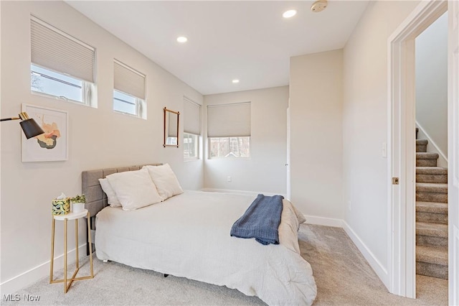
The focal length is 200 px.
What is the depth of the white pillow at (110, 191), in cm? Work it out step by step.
Opposite edges: (102, 178), (116, 207)
Physical span ≈ 37.2 cm
Span in pixels = sqrt((116 - 102)^2 + (207 - 178)^2) = 32 px
Depth = focal length * physical span / span in pixels = 200 * 37.2 / 32 = 232.5 cm
